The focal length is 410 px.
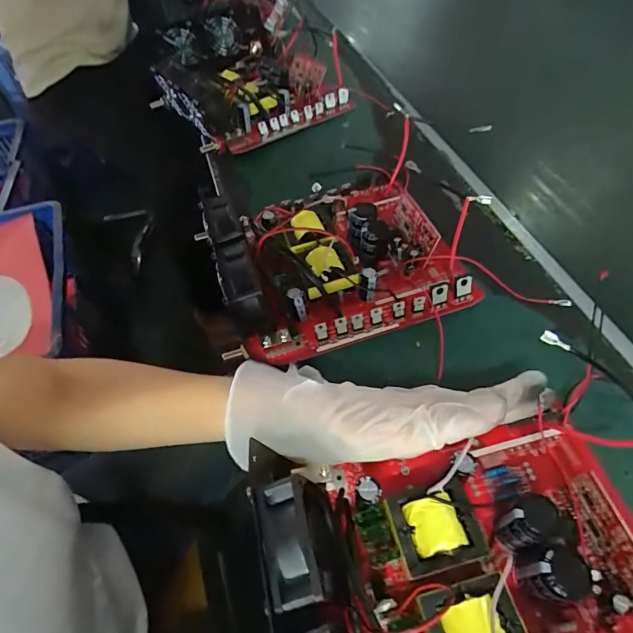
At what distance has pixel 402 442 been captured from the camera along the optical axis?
0.229 metres

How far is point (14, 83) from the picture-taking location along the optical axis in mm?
933

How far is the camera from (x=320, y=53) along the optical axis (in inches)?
21.32

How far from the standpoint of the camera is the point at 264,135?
49.6 centimetres

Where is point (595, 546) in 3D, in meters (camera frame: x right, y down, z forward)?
(0.161, 0.133, 0.239)

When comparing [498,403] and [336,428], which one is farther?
[336,428]

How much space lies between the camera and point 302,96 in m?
0.547

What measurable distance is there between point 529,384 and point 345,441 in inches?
4.85

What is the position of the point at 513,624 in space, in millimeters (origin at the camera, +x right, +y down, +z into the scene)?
(99, 155, 209)

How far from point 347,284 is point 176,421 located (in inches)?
6.70

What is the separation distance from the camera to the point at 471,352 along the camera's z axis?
1.120 feet

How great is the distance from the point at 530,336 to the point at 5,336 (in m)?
0.351

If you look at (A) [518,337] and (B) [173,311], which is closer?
(A) [518,337]

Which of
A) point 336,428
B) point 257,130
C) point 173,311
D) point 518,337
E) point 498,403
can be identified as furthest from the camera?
point 173,311

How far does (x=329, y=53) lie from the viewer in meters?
0.524

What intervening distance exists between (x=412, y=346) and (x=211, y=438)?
0.173 meters

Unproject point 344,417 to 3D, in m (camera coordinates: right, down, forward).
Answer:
(0.017, 0.060, 0.246)

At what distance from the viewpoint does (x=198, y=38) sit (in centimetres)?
55.1

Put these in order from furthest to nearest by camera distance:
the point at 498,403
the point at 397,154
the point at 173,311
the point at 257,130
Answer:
the point at 173,311, the point at 257,130, the point at 397,154, the point at 498,403

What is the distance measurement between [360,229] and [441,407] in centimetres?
20.0

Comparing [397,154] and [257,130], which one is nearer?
[397,154]

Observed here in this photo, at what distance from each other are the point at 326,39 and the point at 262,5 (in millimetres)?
137

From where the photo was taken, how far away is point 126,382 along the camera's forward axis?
30.2 centimetres
